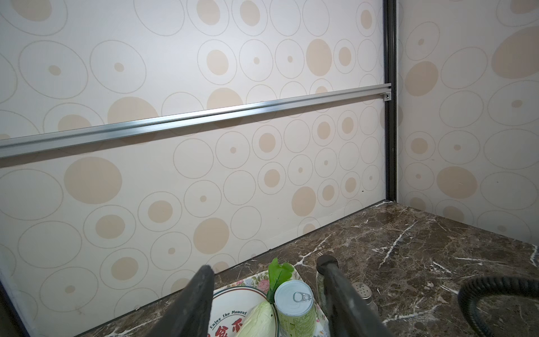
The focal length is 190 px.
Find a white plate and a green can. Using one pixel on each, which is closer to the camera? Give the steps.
White plate: pixel (234, 302), depth ≈ 42.9 cm
Green can: pixel (294, 300), depth ≈ 35.6 cm
Compare the depths: 35.6 < 42.9
Closer to the camera: green can
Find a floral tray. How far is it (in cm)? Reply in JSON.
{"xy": [259, 280], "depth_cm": 48.9}
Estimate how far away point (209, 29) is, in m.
0.49
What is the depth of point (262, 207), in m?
0.63
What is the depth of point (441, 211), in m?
0.69
